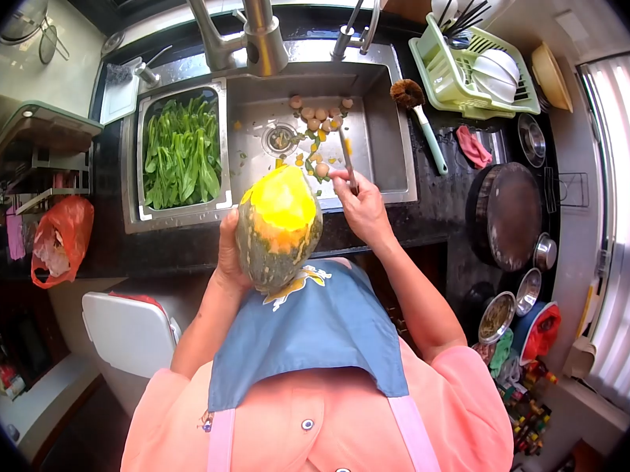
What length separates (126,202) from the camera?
473mm

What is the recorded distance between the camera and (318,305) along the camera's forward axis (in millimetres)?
279

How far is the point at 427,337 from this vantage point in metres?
0.35

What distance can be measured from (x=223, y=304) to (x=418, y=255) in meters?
0.63

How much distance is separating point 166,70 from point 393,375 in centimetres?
78.5

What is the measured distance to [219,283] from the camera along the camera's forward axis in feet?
1.16

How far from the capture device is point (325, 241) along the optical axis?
0.54m

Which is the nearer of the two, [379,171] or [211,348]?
[211,348]

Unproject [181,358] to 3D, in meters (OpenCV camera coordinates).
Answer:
(-0.219, 0.202, 0.317)

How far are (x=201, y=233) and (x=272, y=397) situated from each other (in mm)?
431

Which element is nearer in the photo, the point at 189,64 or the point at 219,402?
the point at 219,402

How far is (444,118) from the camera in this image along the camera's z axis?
0.53m

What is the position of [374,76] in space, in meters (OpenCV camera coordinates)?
(0.173, -0.464, 0.578)

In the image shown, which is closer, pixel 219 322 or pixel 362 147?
pixel 219 322

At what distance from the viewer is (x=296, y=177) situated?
0.996 ft

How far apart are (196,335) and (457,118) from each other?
798mm

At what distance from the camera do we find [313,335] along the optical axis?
0.22 meters

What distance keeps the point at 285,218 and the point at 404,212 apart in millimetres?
369

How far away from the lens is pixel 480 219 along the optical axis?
57.2 cm

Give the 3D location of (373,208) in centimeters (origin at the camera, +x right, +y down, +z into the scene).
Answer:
(8.9, -4.1, 35.8)

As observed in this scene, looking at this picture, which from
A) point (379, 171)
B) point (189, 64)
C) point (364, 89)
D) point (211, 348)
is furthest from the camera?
point (379, 171)

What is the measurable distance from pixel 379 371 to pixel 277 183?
0.812 feet

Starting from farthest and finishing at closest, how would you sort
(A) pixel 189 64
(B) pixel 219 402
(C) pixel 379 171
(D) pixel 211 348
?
(C) pixel 379 171 → (A) pixel 189 64 → (D) pixel 211 348 → (B) pixel 219 402
